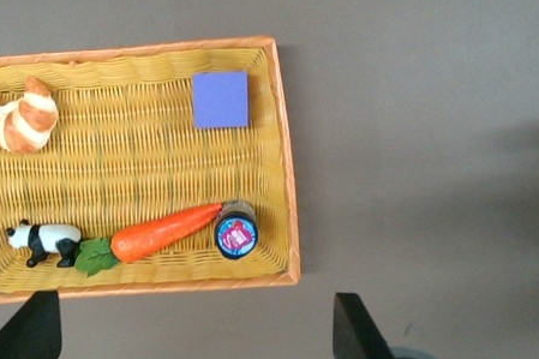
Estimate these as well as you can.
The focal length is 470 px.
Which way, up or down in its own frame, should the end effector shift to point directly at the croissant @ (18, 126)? up
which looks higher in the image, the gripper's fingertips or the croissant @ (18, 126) the croissant @ (18, 126)
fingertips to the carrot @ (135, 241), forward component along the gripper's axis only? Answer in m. 0.382 metres
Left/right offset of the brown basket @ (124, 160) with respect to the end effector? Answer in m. left 0.118 metres
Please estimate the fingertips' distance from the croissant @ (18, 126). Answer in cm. 44.2 centimetres
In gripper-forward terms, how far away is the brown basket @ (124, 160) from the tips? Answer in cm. 42.0 centimetres
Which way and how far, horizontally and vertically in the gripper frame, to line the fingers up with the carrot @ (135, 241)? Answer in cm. left 9.8 centimetres, down 8.7 centimetres
